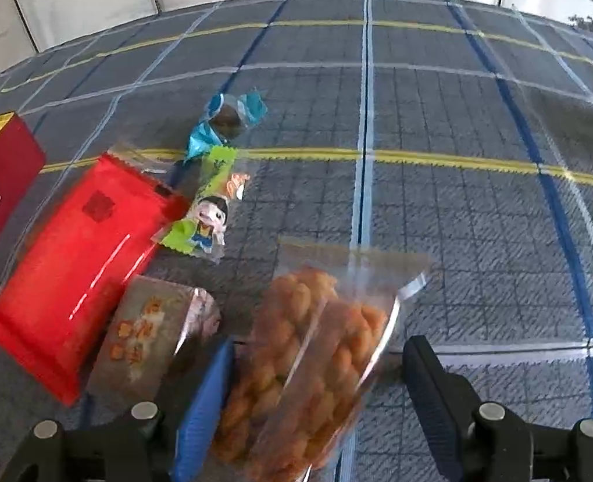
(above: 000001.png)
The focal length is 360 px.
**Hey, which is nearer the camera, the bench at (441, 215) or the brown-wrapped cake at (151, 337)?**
Going with the brown-wrapped cake.

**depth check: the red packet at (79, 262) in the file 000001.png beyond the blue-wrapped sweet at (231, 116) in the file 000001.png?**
No.

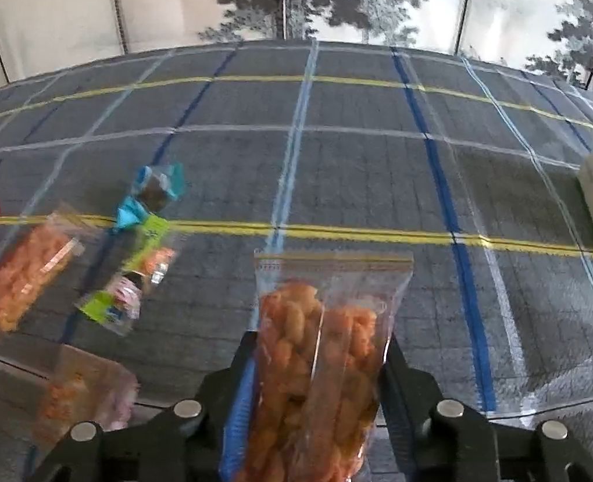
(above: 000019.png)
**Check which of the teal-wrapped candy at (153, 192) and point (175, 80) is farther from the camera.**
Point (175, 80) is deeper.

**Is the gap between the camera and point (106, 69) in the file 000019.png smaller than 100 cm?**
Yes.

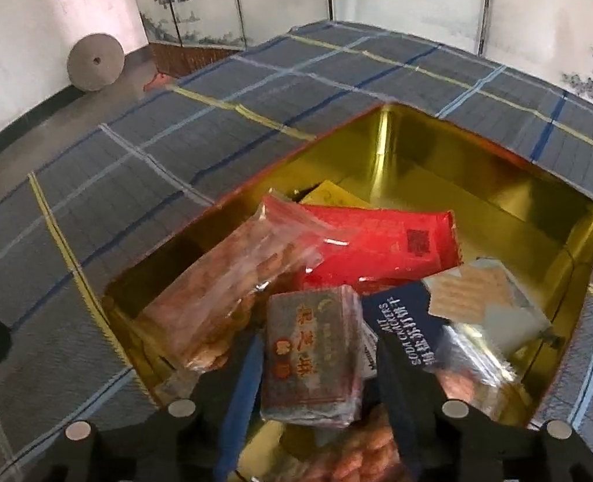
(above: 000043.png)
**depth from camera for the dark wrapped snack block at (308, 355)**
Maybe 10.4 cm.

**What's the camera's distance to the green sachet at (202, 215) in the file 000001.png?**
It's 14.9 cm away.

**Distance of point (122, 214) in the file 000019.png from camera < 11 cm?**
No.

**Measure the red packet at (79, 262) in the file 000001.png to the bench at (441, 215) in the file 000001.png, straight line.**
~16.6 cm

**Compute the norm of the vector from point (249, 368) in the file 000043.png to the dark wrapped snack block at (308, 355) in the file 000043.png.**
roughly 1.9 cm

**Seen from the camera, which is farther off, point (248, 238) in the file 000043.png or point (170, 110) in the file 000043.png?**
Point (170, 110) in the file 000043.png is further away.

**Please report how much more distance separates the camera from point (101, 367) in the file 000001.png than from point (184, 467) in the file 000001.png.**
Approximately 4.3 cm.

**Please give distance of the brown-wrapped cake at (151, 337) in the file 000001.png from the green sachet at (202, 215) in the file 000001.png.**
Roughly 5.8 cm.

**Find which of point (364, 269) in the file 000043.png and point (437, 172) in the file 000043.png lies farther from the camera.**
point (437, 172) in the file 000043.png

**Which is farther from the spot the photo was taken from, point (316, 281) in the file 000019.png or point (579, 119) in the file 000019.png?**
I'd go with point (579, 119) in the file 000019.png.

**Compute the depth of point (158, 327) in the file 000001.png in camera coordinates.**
Around 11.4 cm.

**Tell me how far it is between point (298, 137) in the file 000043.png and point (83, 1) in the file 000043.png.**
Looks like 288.8 cm.

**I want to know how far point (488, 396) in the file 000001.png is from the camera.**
Looks like 10.6 cm.

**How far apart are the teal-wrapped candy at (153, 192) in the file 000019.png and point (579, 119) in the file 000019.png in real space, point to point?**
It comes to 48.4 cm.

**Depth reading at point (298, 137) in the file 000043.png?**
I'd estimate 30.9 cm.

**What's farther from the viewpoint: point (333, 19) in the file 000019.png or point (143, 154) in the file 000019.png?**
Point (333, 19) in the file 000019.png, by depth.

